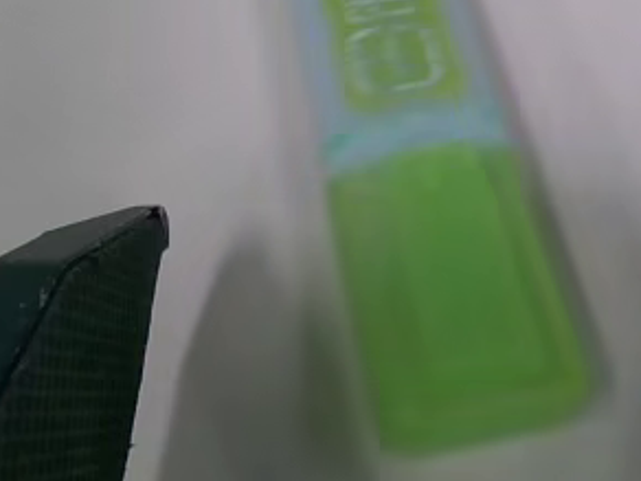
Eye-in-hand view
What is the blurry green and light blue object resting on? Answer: a pale grey surface
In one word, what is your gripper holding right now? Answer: nothing
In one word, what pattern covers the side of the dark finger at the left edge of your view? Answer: grid
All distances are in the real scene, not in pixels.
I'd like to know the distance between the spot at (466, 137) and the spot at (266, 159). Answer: 3 cm
